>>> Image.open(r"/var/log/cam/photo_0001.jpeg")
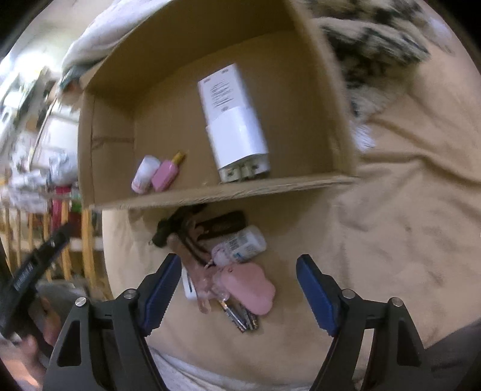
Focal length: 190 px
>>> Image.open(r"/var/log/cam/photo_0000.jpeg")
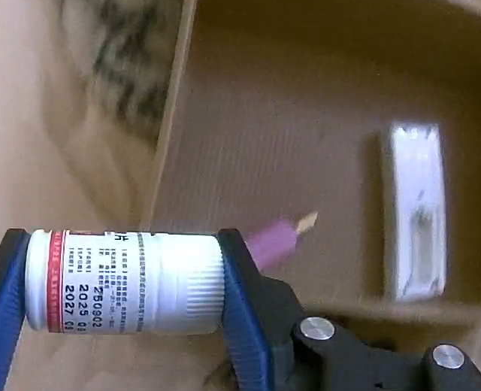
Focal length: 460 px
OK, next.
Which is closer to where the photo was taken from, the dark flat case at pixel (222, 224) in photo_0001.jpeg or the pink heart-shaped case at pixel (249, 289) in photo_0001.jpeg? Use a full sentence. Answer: Looking at the dark flat case at pixel (222, 224) in photo_0001.jpeg and the pink heart-shaped case at pixel (249, 289) in photo_0001.jpeg, the camera sits closer to the pink heart-shaped case.
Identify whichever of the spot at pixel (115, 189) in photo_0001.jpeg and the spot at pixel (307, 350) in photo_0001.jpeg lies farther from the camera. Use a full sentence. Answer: Between the spot at pixel (307, 350) in photo_0001.jpeg and the spot at pixel (115, 189) in photo_0001.jpeg, the one that lies farther from the camera is the spot at pixel (115, 189) in photo_0001.jpeg.
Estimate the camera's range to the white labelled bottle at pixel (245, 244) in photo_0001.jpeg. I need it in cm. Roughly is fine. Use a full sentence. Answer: The white labelled bottle at pixel (245, 244) in photo_0001.jpeg has a depth from the camera of 16 cm.
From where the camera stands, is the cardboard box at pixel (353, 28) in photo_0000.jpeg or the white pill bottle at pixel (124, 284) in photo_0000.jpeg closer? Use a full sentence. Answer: Comparing the cardboard box at pixel (353, 28) in photo_0000.jpeg with the white pill bottle at pixel (124, 284) in photo_0000.jpeg, the nearer to the camera is the white pill bottle.
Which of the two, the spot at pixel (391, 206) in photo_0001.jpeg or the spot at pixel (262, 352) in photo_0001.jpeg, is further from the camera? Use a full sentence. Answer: Comparing the spot at pixel (391, 206) in photo_0001.jpeg with the spot at pixel (262, 352) in photo_0001.jpeg, the object at greater depth is the spot at pixel (262, 352) in photo_0001.jpeg.
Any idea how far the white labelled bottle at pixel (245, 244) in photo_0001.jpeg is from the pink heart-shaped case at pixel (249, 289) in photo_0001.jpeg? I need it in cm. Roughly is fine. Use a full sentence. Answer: The 3D distance between the white labelled bottle at pixel (245, 244) in photo_0001.jpeg and the pink heart-shaped case at pixel (249, 289) in photo_0001.jpeg comes to 4 cm.
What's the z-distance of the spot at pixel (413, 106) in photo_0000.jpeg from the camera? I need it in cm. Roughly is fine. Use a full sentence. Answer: The camera is separated from the spot at pixel (413, 106) in photo_0000.jpeg by 35 cm.
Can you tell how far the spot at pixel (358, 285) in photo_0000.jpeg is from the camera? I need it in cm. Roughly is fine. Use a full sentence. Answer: The range from the camera to the spot at pixel (358, 285) in photo_0000.jpeg is 32 cm.
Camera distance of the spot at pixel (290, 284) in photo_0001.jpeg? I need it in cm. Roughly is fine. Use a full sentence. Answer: The spot at pixel (290, 284) in photo_0001.jpeg lies at roughly 15 cm from the camera.
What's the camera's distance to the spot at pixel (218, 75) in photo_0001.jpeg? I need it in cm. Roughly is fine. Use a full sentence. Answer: Along the camera's viewing axis, the spot at pixel (218, 75) in photo_0001.jpeg is 16 cm out.
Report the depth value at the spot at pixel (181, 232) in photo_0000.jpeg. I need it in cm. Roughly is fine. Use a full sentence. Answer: The distance from the camera to the spot at pixel (181, 232) in photo_0000.jpeg is 30 cm.
